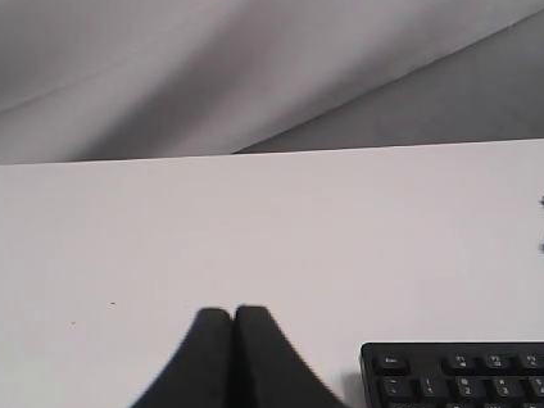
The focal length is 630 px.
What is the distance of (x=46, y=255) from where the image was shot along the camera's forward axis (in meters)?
0.493

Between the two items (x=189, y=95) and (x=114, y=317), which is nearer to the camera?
(x=114, y=317)

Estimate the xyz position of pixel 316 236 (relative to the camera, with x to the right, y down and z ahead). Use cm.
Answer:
(3.5, 2.6, 51.1)

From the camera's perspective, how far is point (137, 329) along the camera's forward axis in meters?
0.425

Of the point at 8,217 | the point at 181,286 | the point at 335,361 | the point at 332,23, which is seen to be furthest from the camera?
the point at 332,23

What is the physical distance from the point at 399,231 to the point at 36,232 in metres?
0.300

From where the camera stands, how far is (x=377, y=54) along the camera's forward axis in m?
0.770

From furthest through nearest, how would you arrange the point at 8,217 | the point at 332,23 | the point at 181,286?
the point at 332,23, the point at 8,217, the point at 181,286

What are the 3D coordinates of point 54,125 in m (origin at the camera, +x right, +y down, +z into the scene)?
(-0.262, -0.095, 0.747)

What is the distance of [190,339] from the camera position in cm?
10.7

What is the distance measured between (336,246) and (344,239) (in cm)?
1.3

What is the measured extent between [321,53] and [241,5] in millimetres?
114

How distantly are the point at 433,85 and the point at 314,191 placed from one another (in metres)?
0.324

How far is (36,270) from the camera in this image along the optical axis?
47.7 centimetres

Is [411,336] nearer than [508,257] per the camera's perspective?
Yes

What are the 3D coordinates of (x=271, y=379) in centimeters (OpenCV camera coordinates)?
(0.0, 2.5, 9.1)

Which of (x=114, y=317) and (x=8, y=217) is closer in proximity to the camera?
(x=114, y=317)

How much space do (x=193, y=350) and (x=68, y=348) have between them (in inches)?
13.27

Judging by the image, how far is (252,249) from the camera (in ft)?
1.635

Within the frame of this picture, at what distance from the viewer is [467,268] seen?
1.563 feet

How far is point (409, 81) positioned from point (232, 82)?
22.2 centimetres

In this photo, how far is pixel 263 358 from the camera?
9.8 centimetres

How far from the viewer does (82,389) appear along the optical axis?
38.0cm
